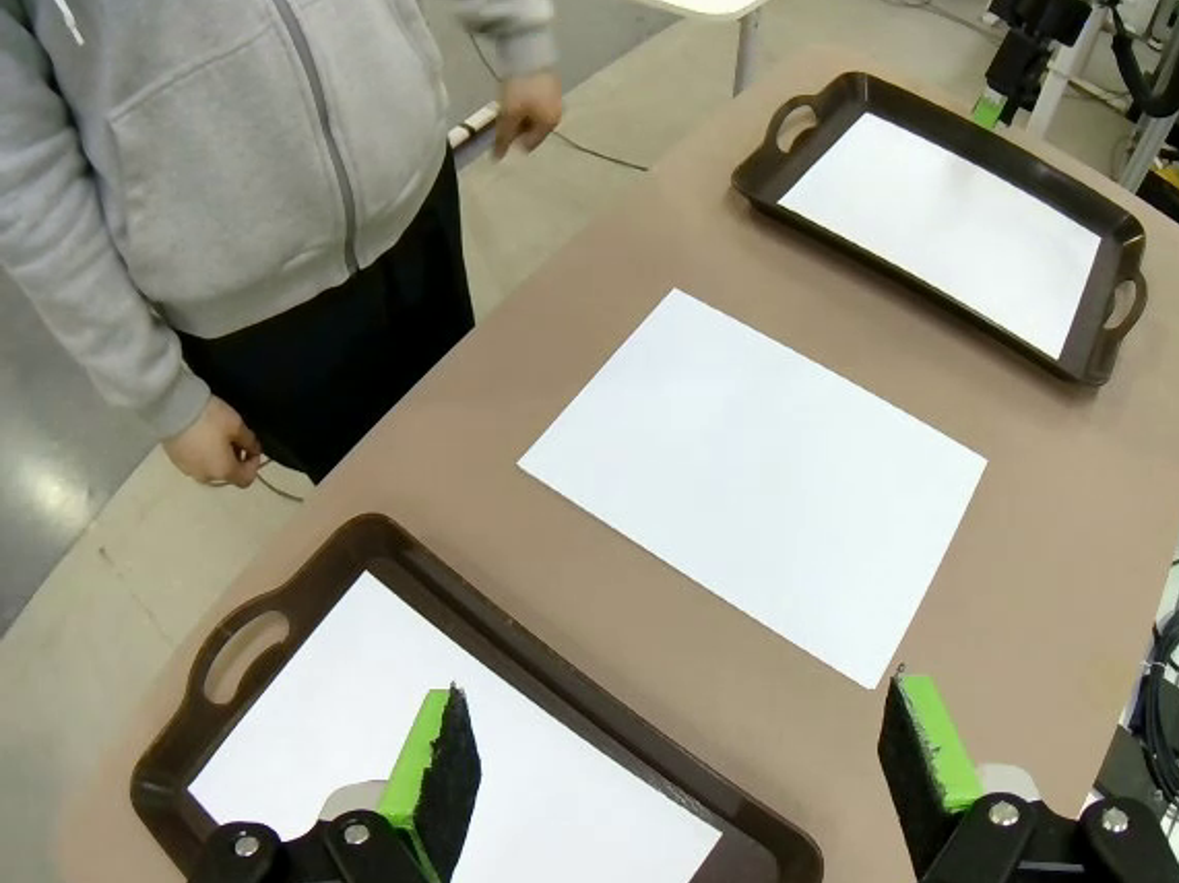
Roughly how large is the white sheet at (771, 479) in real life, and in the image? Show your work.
True size ≈ 30.0 cm
Endpoints: (598, 374), (931, 577)
Apparent size = √((931 − 598)² + (577 − 374)²) = 390 px
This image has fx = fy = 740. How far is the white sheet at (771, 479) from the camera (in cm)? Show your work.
Depth = focal length × true size ÷ apparent size = 740 × 30.0 ÷ 390 = 56.9 cm
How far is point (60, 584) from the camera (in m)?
1.405
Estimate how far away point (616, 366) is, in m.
0.588
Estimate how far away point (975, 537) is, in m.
0.537
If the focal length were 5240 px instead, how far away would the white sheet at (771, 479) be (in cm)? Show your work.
Depth = focal length × true size ÷ apparent size = 5240 × 30.0 ÷ 390 = 403.1 cm
